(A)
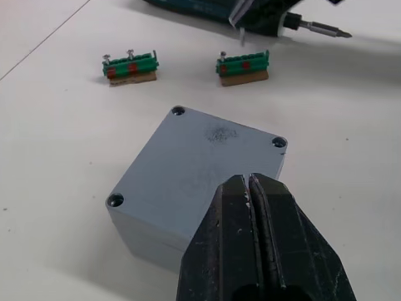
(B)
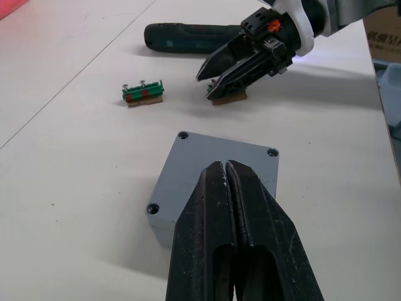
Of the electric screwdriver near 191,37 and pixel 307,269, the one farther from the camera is the electric screwdriver near 191,37.
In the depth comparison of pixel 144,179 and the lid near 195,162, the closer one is the lid near 195,162.
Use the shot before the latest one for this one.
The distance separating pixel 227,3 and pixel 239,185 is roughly 27.8 centimeters.
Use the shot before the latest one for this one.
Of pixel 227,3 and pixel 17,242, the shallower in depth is pixel 17,242.
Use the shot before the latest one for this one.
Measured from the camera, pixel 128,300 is 18.2 centimeters away.
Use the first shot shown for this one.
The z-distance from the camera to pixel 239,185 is 8.2 centimeters.
